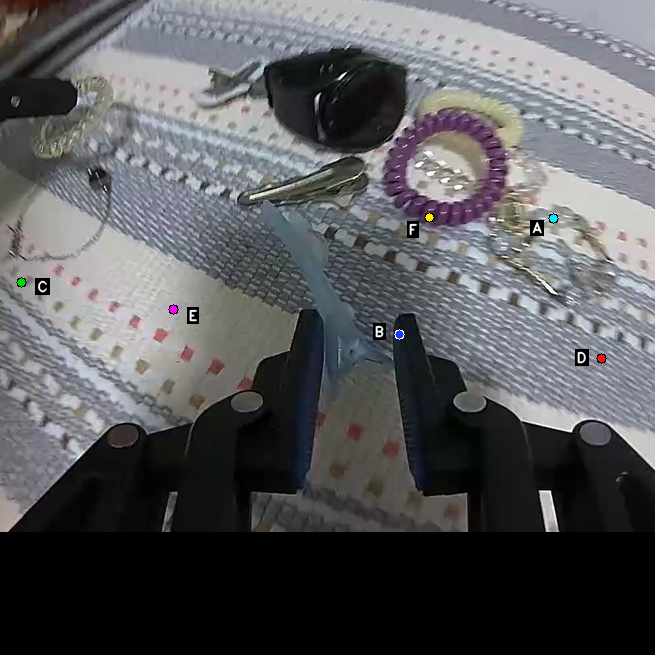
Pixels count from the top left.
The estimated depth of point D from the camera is 134 millimetres.
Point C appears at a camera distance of 155 millimetres.
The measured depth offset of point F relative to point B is 54 millimetres.
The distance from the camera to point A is 169 millimetres.
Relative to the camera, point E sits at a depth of 150 millimetres.
